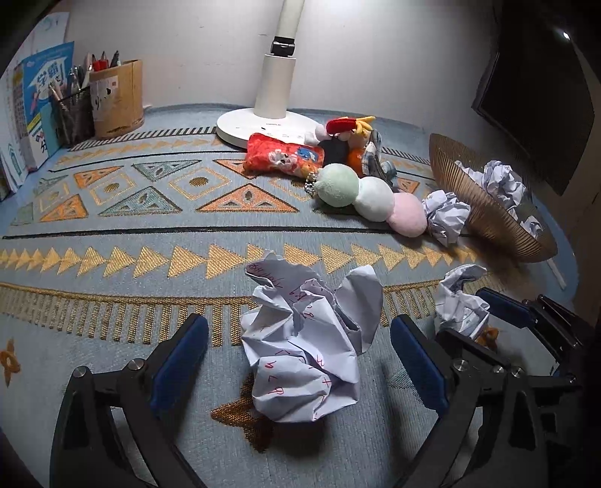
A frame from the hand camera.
**What's the depth to the spot at (183, 189)?**
~19.0cm.

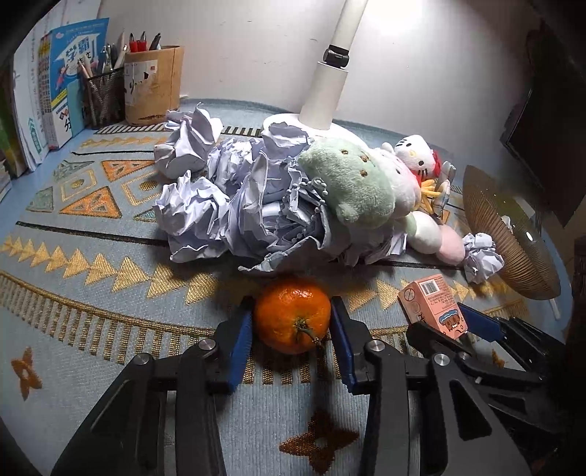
**What's the depth to the spot at (161, 377)?**
~6.0cm.

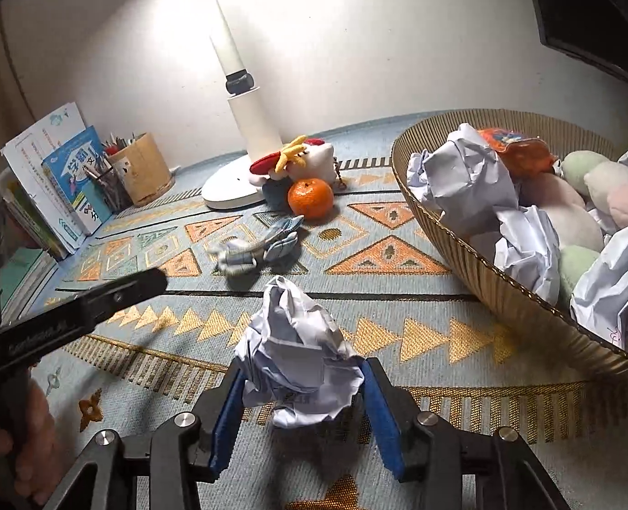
**What's the depth to the spot at (510, 340)?**
~12.1cm.

